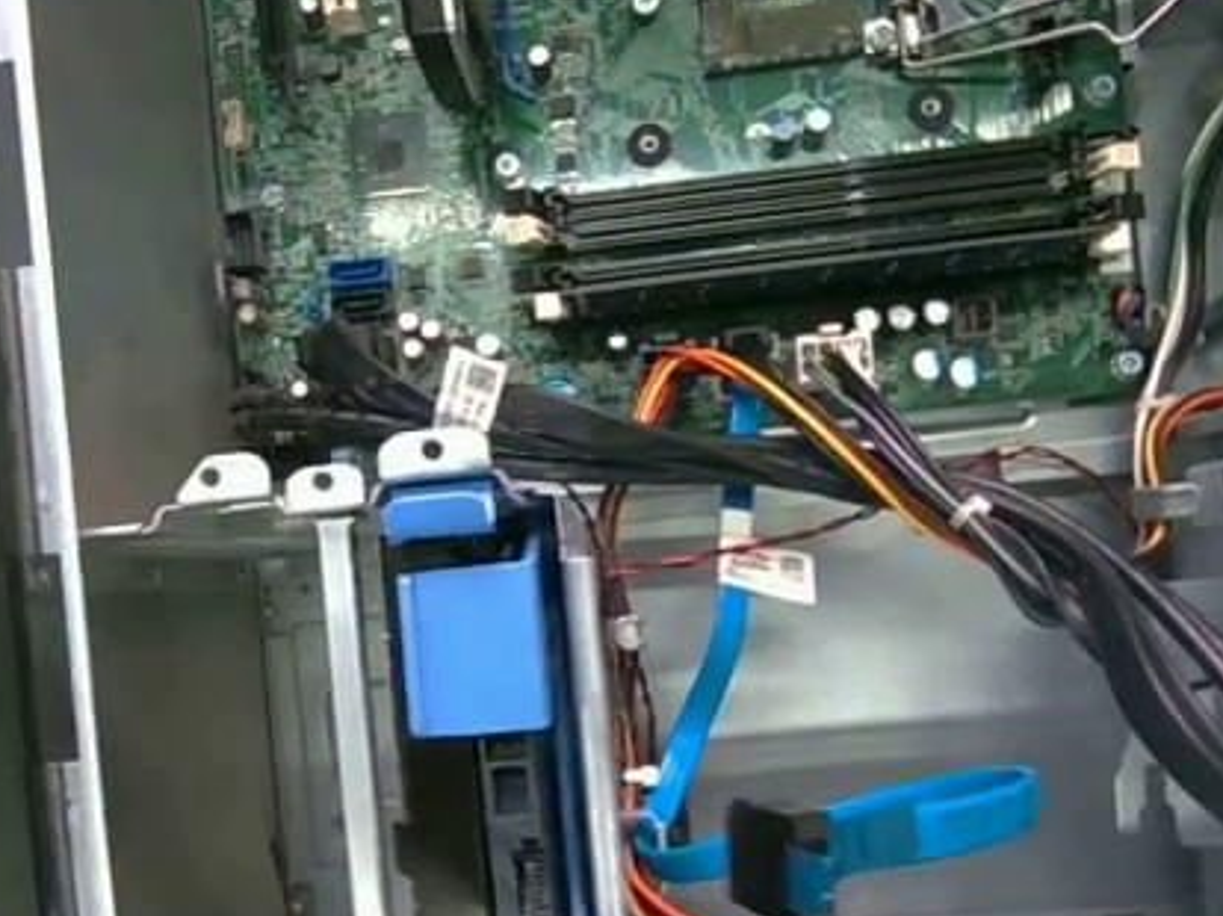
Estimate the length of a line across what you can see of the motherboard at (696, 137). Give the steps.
Actual size ≈ 24.2 cm
Edge pixels: (220, 137), (1126, 137)
Size in the image = 1126 - 220 = 906 px
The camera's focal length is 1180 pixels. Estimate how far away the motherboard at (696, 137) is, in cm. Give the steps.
Depth = focal length × actual size / size in the image = 1180 × 24.2 / 906 = 31.5 cm
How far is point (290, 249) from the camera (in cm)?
33.0
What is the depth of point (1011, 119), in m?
0.309
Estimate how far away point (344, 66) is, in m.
0.328
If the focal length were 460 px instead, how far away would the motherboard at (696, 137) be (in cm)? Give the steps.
Depth = focal length × actual size / size in the image = 460 × 24.2 / 906 = 12.3 cm
